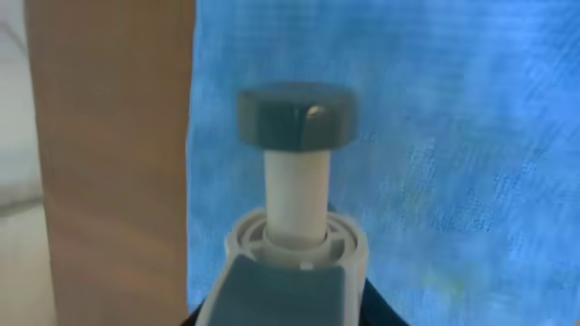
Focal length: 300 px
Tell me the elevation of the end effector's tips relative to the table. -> The drop is 12.7 centimetres.
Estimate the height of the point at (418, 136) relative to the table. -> Its height is 0.0 centimetres.
